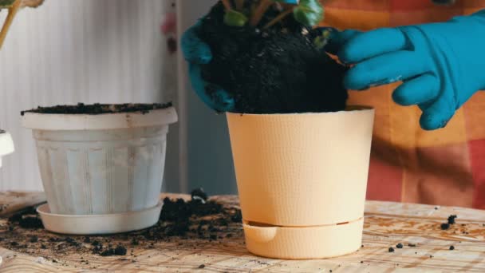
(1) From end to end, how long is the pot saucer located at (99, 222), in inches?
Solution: 4.8 inches
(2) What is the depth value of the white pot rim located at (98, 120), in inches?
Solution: 41.4 inches
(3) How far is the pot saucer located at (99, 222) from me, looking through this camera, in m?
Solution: 1.066 meters
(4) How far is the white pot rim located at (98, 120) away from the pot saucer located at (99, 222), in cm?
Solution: 10.9 centimeters
